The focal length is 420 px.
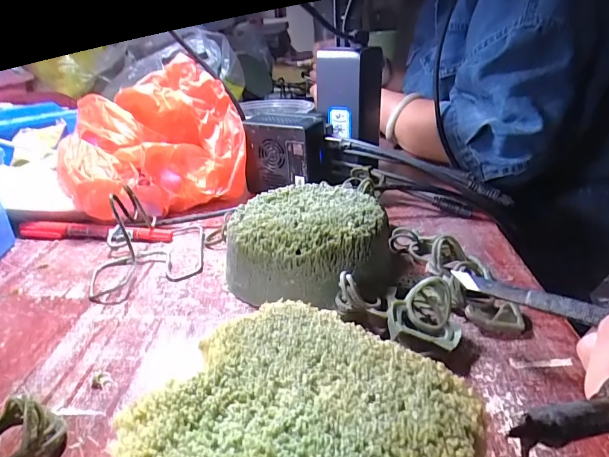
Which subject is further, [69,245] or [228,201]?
[228,201]

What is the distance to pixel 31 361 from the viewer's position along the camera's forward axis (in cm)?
22.4

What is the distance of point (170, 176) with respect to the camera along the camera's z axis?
39.1 centimetres

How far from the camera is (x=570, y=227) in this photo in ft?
1.991

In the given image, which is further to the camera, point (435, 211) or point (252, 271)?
point (435, 211)

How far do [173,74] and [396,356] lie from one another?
1.183 feet

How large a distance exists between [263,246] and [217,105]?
0.722 ft

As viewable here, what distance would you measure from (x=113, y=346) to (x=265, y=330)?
0.110m

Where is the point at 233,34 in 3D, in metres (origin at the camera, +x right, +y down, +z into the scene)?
(-0.177, -0.484, 1.042)

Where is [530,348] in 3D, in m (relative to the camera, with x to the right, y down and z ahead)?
(0.114, 0.061, 0.211)

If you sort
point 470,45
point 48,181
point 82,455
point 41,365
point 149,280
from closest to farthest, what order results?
1. point 82,455
2. point 41,365
3. point 149,280
4. point 48,181
5. point 470,45

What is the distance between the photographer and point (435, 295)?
0.732 ft

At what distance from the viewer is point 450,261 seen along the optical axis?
0.282 metres

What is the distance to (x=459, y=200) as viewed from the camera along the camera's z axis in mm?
346

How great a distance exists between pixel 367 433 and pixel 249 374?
0.046m

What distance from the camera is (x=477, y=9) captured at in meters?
0.454

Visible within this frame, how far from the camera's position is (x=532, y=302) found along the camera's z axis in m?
0.186

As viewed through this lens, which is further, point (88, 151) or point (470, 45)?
point (470, 45)

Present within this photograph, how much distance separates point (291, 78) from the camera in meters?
0.999

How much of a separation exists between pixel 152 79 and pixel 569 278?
647 mm

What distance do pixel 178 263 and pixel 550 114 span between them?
14.74 inches

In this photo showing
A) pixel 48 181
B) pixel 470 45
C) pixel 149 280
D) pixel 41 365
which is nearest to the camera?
pixel 41 365

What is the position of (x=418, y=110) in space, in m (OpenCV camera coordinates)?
(0.137, -0.142, 0.502)
